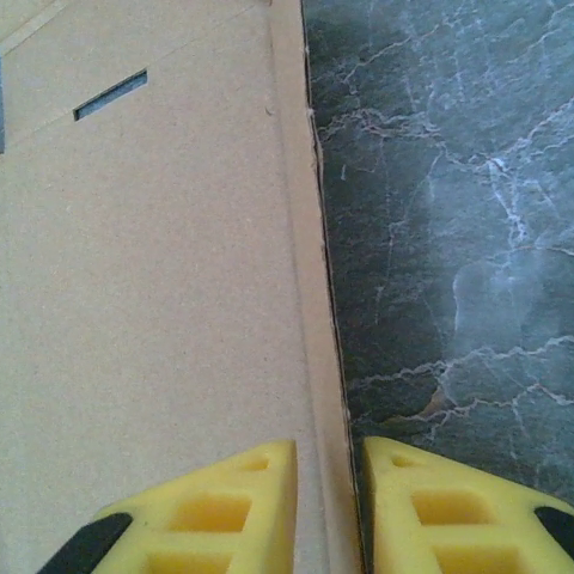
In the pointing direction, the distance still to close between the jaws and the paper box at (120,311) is 64 mm.
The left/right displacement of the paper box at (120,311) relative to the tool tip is 68 mm left.
